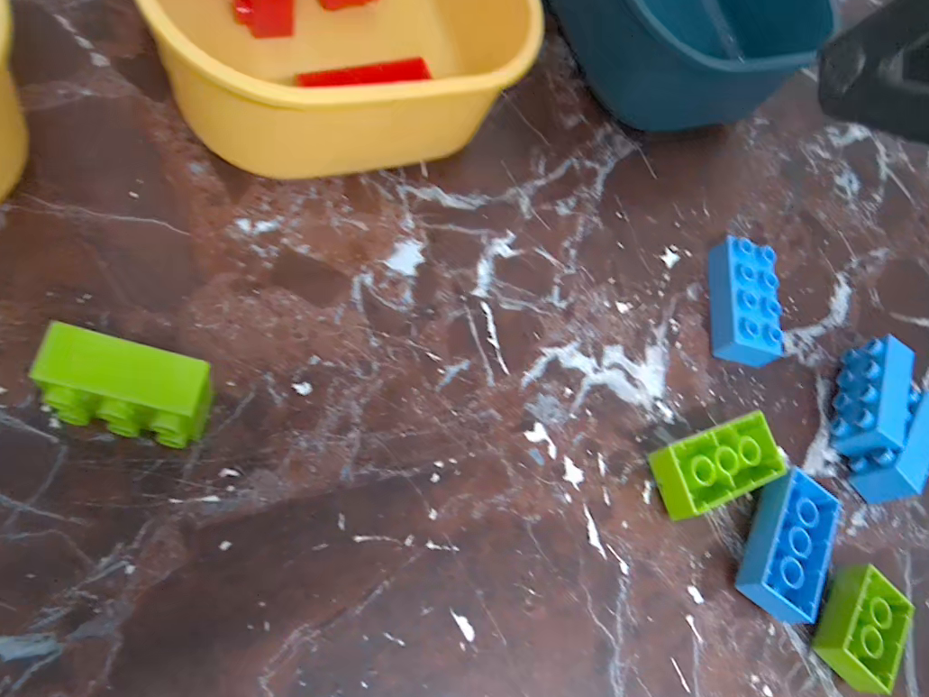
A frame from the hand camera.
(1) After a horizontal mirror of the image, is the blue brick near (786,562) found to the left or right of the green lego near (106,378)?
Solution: left
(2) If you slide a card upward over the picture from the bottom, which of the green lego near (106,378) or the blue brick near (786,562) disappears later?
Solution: the green lego
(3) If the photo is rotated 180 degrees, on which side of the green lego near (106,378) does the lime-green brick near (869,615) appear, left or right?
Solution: left
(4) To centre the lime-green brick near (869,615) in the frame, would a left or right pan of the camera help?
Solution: right
